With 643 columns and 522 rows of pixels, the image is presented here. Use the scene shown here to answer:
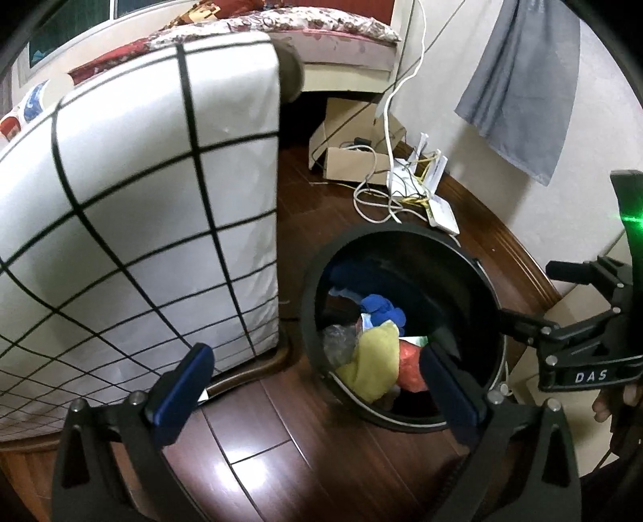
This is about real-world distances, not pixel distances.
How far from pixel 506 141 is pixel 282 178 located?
0.647 metres

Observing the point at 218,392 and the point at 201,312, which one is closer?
the point at 201,312

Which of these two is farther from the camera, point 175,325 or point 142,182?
point 175,325

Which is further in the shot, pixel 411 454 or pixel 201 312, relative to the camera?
pixel 411 454

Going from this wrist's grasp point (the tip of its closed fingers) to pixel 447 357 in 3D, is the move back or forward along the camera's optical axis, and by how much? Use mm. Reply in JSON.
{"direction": "back", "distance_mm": 43}

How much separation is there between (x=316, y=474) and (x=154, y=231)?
41.9 cm

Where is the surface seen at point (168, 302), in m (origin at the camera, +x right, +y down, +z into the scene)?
(-0.079, 0.015, 0.117)

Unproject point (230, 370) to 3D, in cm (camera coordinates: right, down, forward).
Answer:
(-11.6, 13.4, 31.1)

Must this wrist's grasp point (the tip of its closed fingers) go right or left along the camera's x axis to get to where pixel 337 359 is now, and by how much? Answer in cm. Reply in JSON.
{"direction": "right", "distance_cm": 3.2}

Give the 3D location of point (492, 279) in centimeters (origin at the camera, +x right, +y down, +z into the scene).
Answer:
(50.9, 1.6, 57.3)

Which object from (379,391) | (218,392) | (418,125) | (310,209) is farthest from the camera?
(418,125)

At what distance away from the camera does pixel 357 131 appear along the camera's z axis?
81.9 centimetres

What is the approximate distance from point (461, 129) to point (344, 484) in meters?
0.982

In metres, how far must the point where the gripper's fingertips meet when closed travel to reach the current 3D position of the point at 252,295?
0.051

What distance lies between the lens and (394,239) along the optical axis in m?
0.303

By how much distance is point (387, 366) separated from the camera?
30.0 centimetres

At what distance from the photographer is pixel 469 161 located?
25.01 inches

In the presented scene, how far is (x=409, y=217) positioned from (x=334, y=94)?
21.58 inches

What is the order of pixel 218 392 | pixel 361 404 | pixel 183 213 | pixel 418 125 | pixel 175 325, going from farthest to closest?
pixel 418 125
pixel 218 392
pixel 361 404
pixel 175 325
pixel 183 213

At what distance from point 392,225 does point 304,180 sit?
517mm

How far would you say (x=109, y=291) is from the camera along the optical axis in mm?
85

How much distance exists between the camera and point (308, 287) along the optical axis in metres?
0.234

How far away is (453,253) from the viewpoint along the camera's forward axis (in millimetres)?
282

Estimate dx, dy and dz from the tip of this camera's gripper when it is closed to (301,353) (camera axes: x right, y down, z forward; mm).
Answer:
(-23, 109, 298)

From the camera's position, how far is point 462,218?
2.339ft

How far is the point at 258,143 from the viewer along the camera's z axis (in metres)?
0.079

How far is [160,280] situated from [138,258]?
0.063ft
